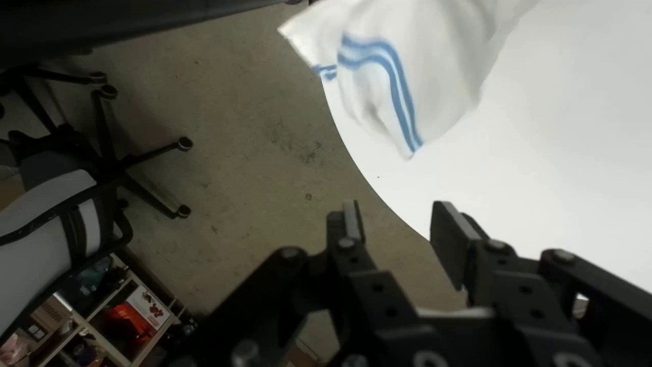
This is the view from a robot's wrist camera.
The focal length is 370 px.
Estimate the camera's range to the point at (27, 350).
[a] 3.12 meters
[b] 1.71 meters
[b] 1.71 meters
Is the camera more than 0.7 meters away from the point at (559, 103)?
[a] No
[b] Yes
[a] No
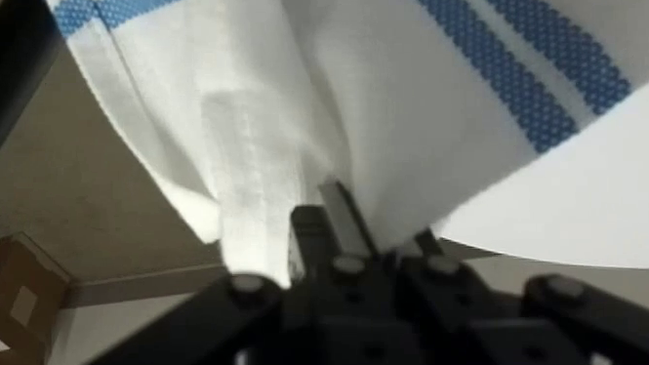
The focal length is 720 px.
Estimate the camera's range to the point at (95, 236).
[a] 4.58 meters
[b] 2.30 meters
[b] 2.30 meters
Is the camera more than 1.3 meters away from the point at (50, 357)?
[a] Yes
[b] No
[a] Yes
